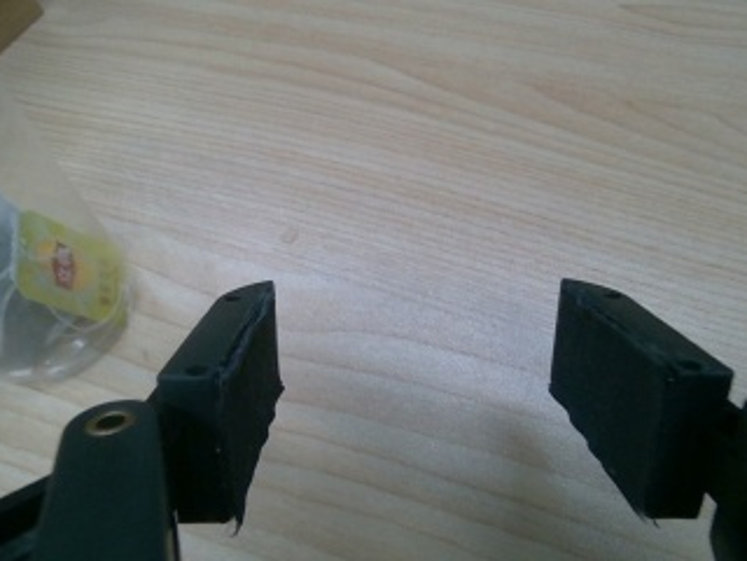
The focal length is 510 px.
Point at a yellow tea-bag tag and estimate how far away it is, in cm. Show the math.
Pixel: (68, 262)
Endpoints: (17, 250), (121, 289)
Size in pixels = sqrt((121 - 17)^2 + (289 - 250)^2) = 111 px
Actual size: about 3.0 cm
Distance from the camera = focal length * actual size / size in pixels = 510 * 3.0 / 111 = 13.8 cm
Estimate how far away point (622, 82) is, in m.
0.178
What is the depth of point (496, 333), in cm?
13.5
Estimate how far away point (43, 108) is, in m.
0.198
